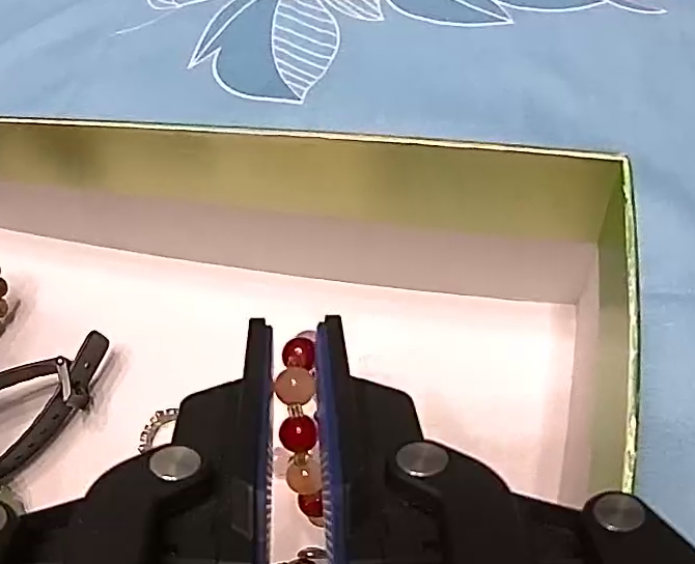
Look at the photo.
Prompt: Depth reading at the surface at column 271, row 5?
Response: 30.8 centimeters

Prompt: The surface at column 437, row 34 closer than the surface at column 260, row 382?
Response: no

Prompt: Estimate depth: the surface at column 102, row 407.
Response: 20.3 centimeters

Prompt: Tell me how far into the scene the surface at column 383, row 314 sits, measured from the camera.
Response: 20.7 centimeters

Prompt: Estimate depth: the surface at column 423, row 266.
Response: 19.4 centimeters

Prompt: Guess how far the surface at column 528, row 374 is from the lens.
Response: 19.0 centimeters

